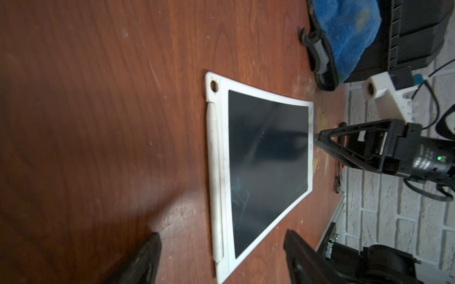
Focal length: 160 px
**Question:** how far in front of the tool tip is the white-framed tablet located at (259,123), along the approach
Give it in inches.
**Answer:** 3.8 inches.

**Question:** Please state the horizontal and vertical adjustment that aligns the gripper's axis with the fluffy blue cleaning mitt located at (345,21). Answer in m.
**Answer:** Right: 0.195 metres / up: 0.141 metres.

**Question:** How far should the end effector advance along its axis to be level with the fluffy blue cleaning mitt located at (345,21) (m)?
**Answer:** 0.251 metres.

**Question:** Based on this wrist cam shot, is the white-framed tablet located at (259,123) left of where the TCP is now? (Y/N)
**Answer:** N.

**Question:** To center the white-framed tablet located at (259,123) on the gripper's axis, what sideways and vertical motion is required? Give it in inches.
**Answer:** Right: 1.5 inches / up: 1.3 inches.

